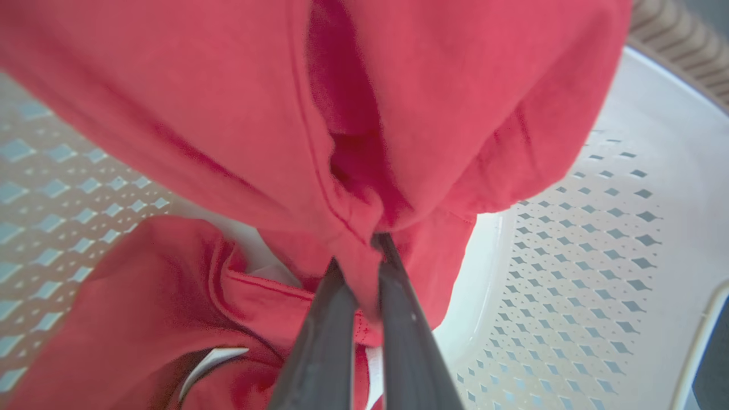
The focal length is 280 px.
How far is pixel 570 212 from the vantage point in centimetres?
18.4

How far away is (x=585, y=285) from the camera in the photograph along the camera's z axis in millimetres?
173

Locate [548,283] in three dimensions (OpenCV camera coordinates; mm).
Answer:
(131, 46, 196)

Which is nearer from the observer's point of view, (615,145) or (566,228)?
(615,145)

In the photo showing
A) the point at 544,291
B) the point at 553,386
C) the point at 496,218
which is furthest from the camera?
the point at 496,218

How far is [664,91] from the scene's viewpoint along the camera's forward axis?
0.378 ft

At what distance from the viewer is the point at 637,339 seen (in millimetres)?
145

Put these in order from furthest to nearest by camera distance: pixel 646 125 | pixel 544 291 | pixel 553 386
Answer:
pixel 544 291, pixel 553 386, pixel 646 125

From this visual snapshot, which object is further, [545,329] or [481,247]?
[481,247]

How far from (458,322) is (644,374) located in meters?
0.121

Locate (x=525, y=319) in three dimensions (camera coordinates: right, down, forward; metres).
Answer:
(0.121, 0.076, 0.206)

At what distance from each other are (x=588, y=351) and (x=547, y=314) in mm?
33

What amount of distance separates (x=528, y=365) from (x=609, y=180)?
13.4 cm

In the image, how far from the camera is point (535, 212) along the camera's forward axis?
0.209 metres

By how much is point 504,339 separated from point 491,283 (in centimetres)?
4.6

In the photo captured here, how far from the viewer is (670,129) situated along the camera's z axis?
0.411ft

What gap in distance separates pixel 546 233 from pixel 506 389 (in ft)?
0.374

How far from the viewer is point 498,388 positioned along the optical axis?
0.188m

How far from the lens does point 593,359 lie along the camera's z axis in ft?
0.530

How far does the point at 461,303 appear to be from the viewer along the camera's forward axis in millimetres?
240

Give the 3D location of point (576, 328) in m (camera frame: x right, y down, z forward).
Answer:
(0.136, 0.071, 0.174)

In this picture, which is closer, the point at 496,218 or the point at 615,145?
the point at 615,145

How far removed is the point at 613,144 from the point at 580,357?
0.131 m
